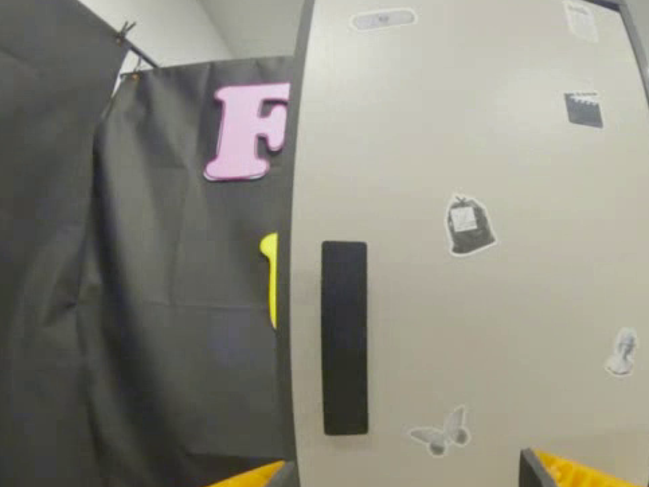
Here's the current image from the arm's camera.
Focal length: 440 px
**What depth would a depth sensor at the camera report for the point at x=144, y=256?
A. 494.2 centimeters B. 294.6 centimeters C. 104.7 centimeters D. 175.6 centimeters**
C

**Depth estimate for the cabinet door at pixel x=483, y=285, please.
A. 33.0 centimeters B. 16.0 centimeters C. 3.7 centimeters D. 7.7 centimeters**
A

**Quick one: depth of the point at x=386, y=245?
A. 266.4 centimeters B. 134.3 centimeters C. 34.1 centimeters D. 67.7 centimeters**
C

